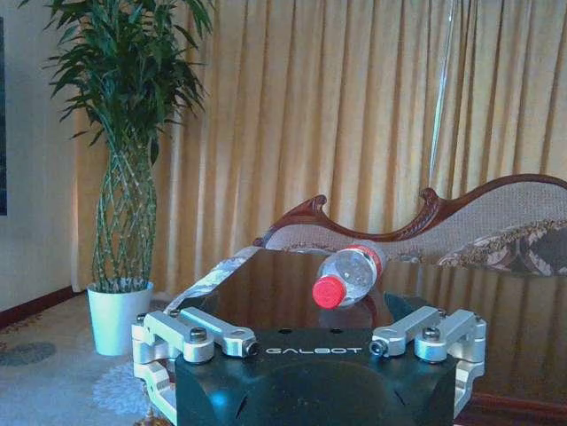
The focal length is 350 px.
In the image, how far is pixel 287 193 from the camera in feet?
7.934

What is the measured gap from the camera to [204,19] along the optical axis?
191.5 centimetres

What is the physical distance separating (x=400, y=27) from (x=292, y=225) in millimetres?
1508

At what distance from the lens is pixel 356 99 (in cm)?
229.9

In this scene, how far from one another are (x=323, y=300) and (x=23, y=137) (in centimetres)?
243.6

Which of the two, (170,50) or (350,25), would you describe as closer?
(170,50)

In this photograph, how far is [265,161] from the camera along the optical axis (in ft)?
7.907

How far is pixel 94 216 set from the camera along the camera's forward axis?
252.4 cm

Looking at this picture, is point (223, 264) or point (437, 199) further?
point (437, 199)

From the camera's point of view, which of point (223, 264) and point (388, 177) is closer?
point (223, 264)

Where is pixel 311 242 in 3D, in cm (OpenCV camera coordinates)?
(13.2, 12.4, 175.2)

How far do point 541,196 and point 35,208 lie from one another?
2907mm

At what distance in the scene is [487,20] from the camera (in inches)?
86.74

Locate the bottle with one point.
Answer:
(348,276)

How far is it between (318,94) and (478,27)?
43.05 inches

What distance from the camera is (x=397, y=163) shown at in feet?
7.571

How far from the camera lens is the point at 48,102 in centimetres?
223.3

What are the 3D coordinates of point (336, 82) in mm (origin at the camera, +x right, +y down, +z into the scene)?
(338, -899, 2303)
